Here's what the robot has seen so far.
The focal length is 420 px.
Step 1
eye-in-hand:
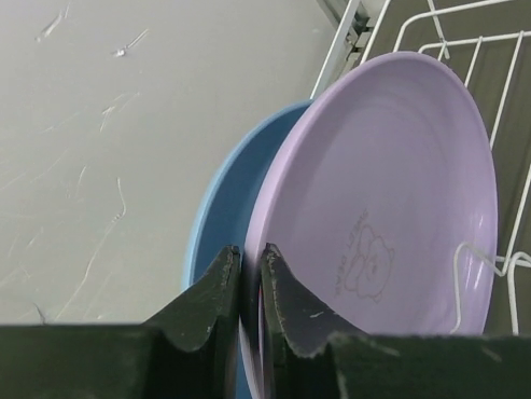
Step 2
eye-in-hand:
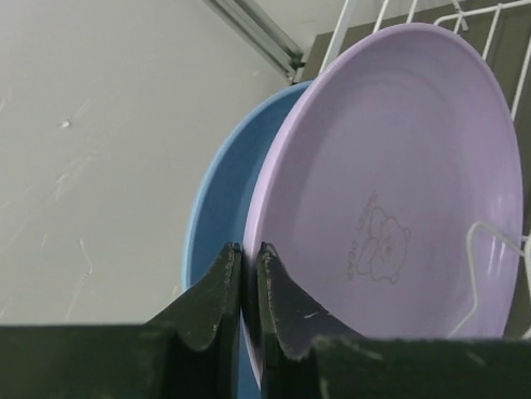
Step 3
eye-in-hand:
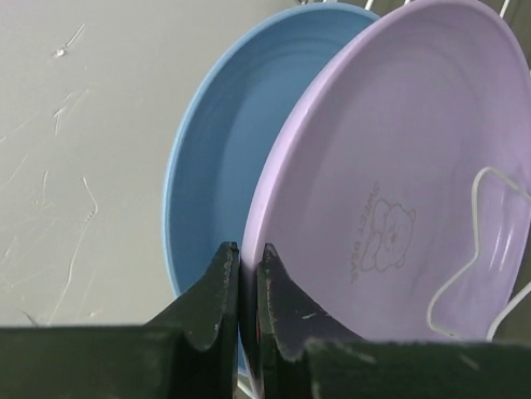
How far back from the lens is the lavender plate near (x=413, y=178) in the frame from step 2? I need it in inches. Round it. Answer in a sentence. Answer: I'd say 8 inches.
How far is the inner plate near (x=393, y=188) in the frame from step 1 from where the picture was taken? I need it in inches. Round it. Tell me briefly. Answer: Looks like 8 inches.
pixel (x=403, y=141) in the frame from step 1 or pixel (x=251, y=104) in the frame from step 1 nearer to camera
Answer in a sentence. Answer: Pretty sure it's pixel (x=403, y=141) in the frame from step 1.
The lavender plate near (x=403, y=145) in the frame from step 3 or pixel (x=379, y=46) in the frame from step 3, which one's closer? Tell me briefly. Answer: Pixel (x=379, y=46) in the frame from step 3, it seems.
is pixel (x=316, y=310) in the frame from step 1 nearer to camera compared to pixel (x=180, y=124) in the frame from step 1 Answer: Yep
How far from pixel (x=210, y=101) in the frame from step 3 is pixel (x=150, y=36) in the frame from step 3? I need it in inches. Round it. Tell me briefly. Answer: Roughly 11 inches.
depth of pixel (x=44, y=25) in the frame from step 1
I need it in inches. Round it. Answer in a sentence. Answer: I'd say 13 inches.
